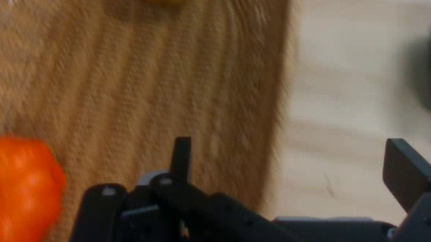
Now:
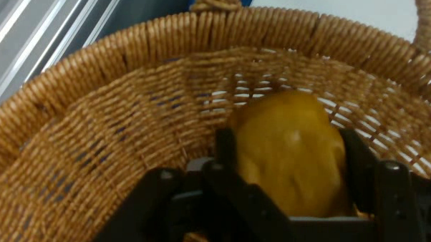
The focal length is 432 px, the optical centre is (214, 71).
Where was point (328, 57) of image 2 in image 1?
out of view
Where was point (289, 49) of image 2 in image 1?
out of view
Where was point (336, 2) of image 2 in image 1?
out of view
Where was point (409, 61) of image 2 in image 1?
out of view
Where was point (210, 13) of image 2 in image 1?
out of view
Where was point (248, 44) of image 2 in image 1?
out of view
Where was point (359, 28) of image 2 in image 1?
out of view
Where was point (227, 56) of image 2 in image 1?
out of view
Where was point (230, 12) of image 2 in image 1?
out of view
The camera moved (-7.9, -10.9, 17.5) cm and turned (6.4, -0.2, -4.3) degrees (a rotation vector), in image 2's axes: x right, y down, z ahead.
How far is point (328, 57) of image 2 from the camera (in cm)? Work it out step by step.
In image 1: out of view, so can't triangulate
Estimated depth ≈ 19.9 cm
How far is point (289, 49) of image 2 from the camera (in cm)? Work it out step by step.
In image 1: out of view, so can't triangulate
Estimated depth ≈ 20.2 cm
